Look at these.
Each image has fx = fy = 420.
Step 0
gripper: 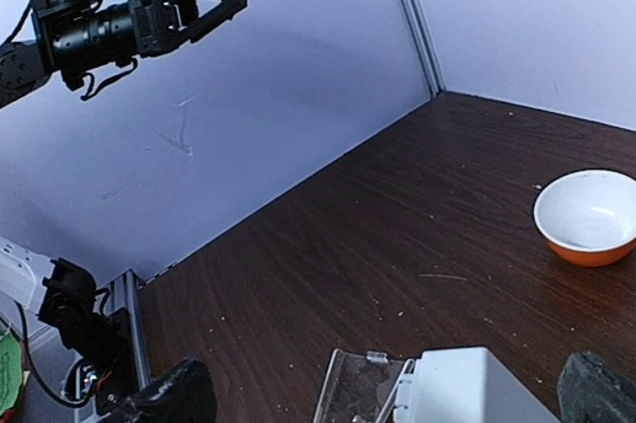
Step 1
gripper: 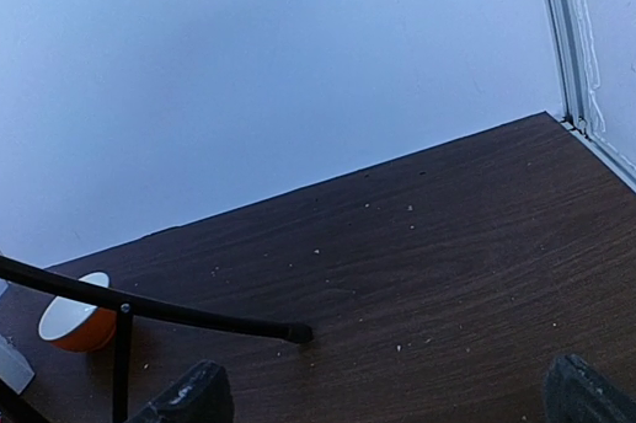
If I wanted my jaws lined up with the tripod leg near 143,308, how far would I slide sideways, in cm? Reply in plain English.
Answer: I need to move sideways to line up with the tripod leg near 143,308, and the move is 15.1 cm left.
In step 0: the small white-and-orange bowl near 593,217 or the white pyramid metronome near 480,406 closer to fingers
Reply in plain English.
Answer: Of the small white-and-orange bowl near 593,217 and the white pyramid metronome near 480,406, the manipulator's fingertips sit nearer to the white pyramid metronome.
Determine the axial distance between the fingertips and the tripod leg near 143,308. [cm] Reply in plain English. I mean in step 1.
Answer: Along the gripper's pointing direction, the tripod leg near 143,308 lies ahead of the fingertips by 10.6 cm.
